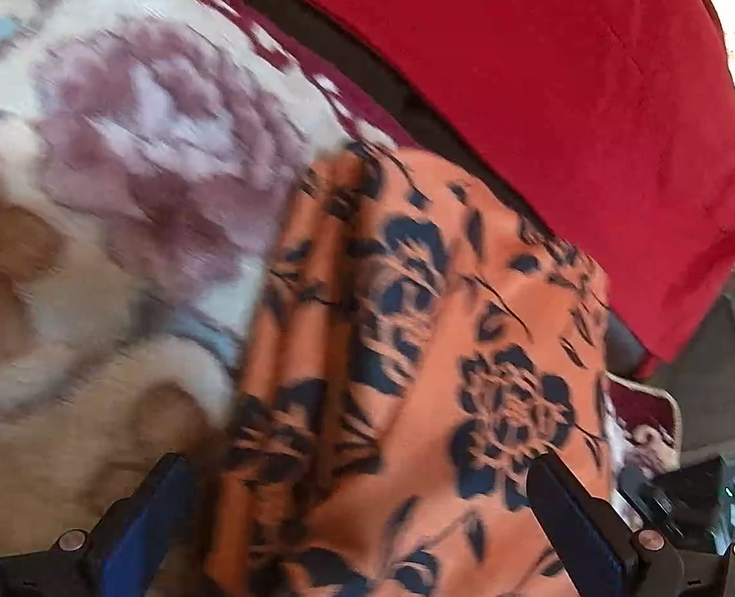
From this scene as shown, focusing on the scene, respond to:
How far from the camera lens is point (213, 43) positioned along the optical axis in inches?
6.73

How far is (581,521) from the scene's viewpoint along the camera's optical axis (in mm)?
72

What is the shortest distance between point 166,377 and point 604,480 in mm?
212

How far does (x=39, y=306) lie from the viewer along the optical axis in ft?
0.283

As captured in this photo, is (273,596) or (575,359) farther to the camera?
(575,359)

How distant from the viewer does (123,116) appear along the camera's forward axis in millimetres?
123

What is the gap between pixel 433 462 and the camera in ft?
0.386

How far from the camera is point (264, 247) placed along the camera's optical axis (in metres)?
0.168

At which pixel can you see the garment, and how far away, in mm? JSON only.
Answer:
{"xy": [424, 384], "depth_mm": 124}

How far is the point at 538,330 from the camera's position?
0.179m

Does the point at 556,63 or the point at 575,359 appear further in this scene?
the point at 556,63

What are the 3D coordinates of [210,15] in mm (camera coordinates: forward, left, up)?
(179, 91, 174)

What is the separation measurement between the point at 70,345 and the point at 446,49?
0.363 metres

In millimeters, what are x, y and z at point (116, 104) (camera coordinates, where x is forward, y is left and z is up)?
(120, 98, 81)

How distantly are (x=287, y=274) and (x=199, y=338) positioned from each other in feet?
0.148

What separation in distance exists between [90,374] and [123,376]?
0.44 inches

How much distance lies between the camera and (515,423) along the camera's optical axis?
14.9 cm

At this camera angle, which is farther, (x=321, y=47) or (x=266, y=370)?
(x=321, y=47)
